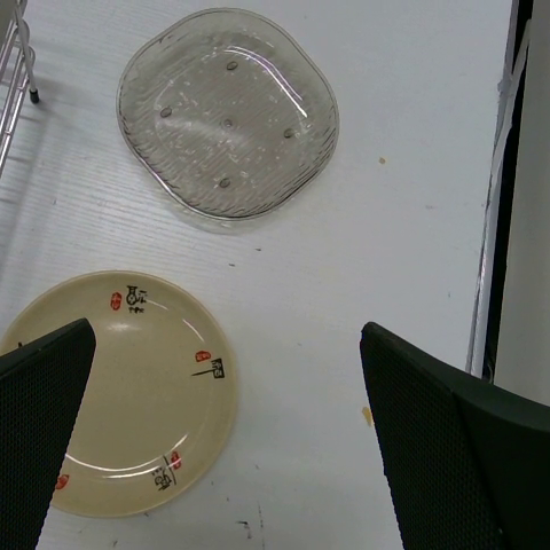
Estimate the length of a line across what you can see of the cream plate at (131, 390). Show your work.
Real span ≈ 15.4 cm
Edge pixels: (86, 274), (169, 501)
Apparent span = sqrt((169 - 86)^2 + (501 - 274)^2) = 242 px
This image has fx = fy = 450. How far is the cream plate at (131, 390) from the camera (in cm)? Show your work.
Depth = focal length * real span / apparent span = 450 * 15.4 / 242 = 28.6 cm
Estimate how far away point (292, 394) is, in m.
0.317
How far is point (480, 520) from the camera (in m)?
0.075
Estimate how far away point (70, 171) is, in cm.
30.8
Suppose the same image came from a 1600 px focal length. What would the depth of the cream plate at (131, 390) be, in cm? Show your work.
Depth = focal length * real span / apparent span = 1600 * 15.4 / 242 = 101.8 cm
